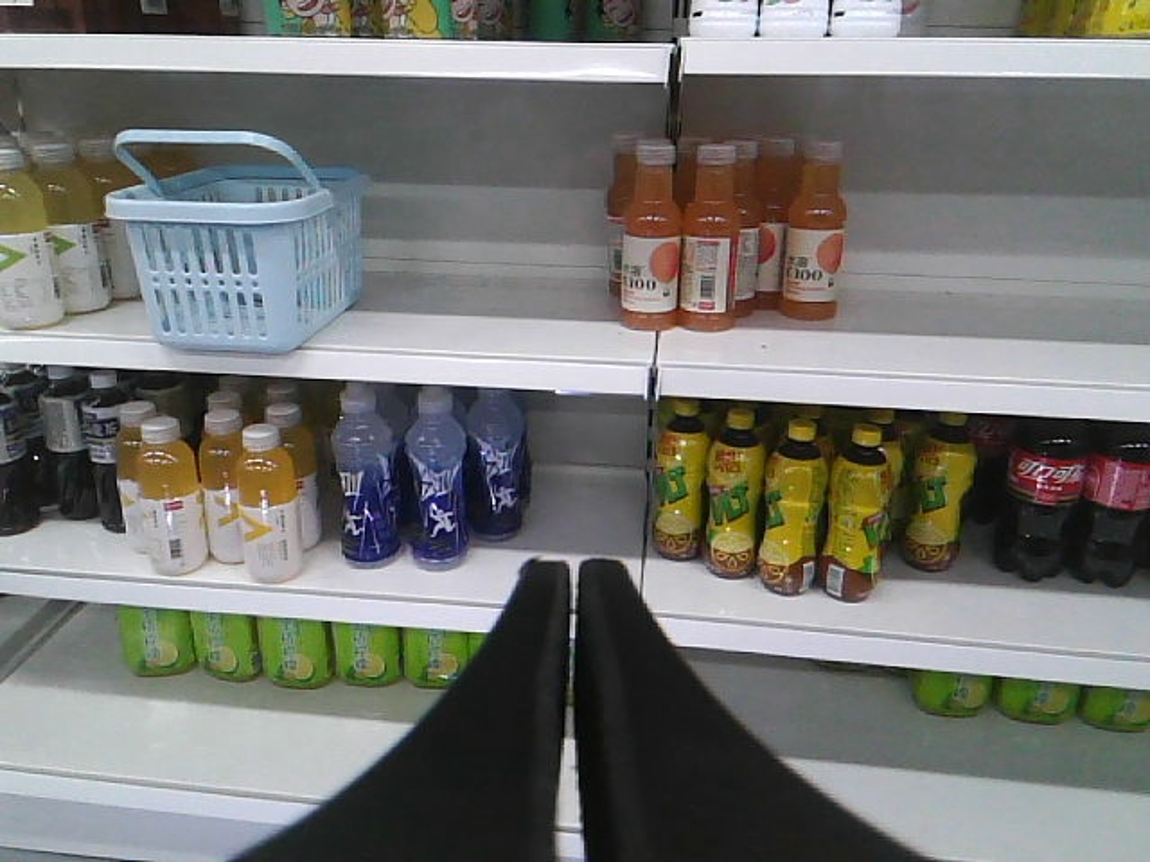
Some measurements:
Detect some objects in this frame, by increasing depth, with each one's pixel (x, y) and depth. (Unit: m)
1. light blue plastic basket: [243, 259]; 0.849 m
2. orange juice bottle: [712, 219]; 0.849 m
3. orange juice bottle: [653, 218]; 0.854 m
4. orange juice bottle: [818, 212]; 0.879 m
5. orange juice bottle: [750, 211]; 0.885 m
6. dark cola bottle: [1048, 457]; 0.909 m
7. orange juice bottle: [778, 167]; 0.916 m
8. orange juice bottle: [620, 193]; 0.924 m
9. pale yellow bottle: [83, 279]; 1.005 m
10. yellow bottle: [171, 496]; 1.021 m
11. pale yellow bottle: [97, 162]; 1.025 m
12. blue bottle: [435, 444]; 1.028 m
13. blue bottle: [363, 446]; 1.030 m
14. green can: [295, 652]; 1.239 m
15. green can: [432, 658]; 1.241 m
16. green can: [367, 654]; 1.243 m
17. green can: [227, 645]; 1.249 m
18. green can: [153, 642]; 1.252 m

